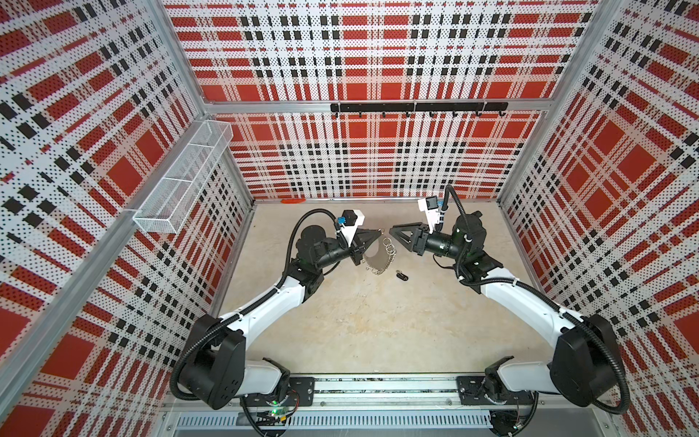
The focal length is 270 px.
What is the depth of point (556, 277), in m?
0.939
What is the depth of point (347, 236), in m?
0.671
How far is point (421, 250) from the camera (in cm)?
65.9
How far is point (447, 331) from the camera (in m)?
0.861
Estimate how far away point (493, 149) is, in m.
1.091
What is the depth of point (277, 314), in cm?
53.8
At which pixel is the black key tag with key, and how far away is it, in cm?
(400, 274), 99.0 cm
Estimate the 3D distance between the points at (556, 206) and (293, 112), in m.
0.991
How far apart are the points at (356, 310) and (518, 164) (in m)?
0.885
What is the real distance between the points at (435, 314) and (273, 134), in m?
0.893
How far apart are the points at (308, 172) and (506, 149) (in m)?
0.843
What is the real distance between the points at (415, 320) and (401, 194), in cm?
62.0
